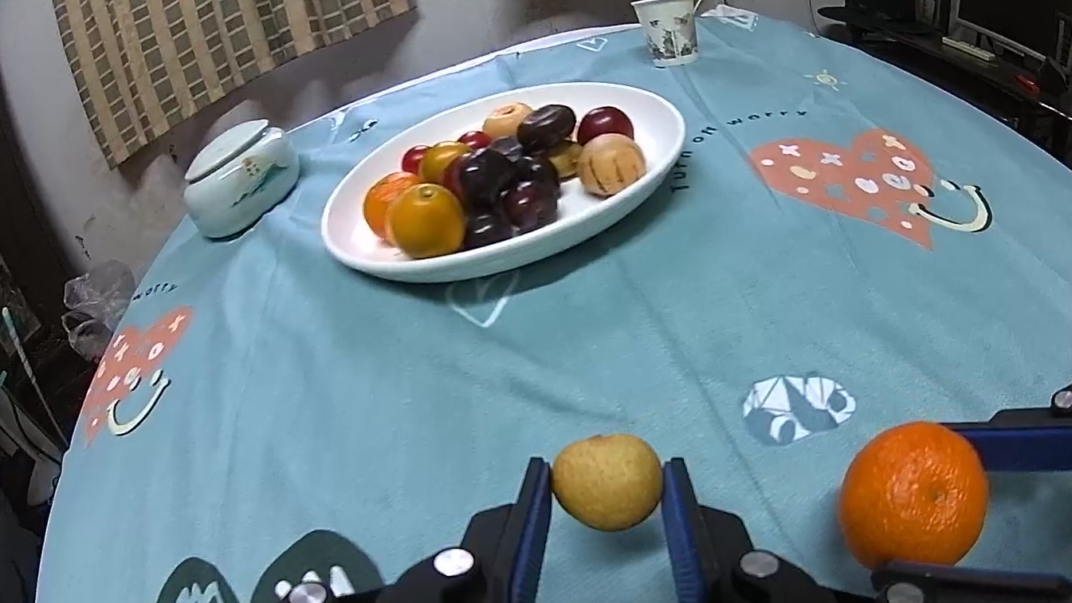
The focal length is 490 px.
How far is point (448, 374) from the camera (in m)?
0.215
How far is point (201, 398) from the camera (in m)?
0.225
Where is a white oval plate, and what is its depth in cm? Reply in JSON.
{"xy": [653, 183], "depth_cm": 25.3}
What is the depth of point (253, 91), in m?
0.818
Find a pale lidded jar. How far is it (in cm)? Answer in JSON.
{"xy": [240, 179], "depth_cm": 34.9}
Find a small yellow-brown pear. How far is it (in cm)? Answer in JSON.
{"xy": [606, 480], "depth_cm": 11.3}
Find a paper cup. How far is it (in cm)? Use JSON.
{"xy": [666, 32], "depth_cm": 45.5}
